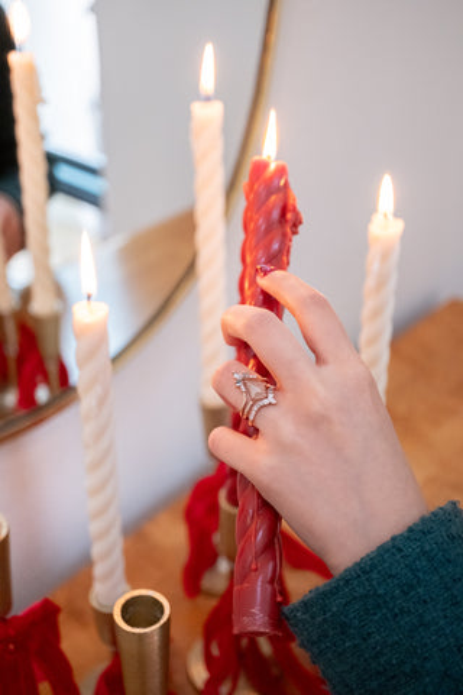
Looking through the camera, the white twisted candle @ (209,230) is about 0.652 m away.
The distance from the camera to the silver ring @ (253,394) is 0.522 m.
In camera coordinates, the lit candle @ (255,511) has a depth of 0.533 m.
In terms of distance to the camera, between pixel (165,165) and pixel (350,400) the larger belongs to pixel (165,165).
